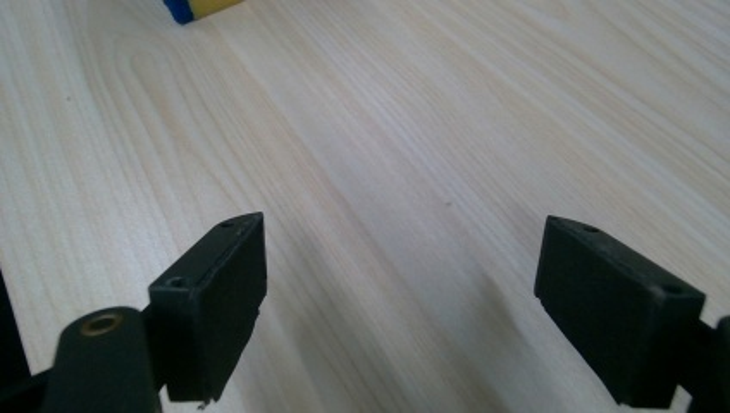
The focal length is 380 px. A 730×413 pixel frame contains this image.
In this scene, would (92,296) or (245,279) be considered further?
(92,296)

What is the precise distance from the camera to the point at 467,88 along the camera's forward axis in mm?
152

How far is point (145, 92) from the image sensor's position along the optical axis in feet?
0.50

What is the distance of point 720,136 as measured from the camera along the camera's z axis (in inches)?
5.59

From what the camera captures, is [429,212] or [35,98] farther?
[35,98]

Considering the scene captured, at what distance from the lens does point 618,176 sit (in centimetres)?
13.5

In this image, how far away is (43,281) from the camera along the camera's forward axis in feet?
0.40

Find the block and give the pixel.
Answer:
[200,7]

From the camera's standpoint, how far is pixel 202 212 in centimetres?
13.1

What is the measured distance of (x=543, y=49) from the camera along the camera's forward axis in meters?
0.16

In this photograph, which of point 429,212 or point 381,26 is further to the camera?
point 381,26

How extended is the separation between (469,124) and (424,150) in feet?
0.07

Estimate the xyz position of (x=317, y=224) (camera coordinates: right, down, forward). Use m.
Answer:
(-0.016, 0.006, 0.129)

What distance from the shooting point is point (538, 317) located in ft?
0.38

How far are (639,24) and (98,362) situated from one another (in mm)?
221

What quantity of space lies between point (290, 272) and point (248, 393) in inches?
1.44

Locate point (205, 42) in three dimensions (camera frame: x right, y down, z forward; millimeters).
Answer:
(-70, -72, 164)

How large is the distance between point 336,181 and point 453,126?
50 mm
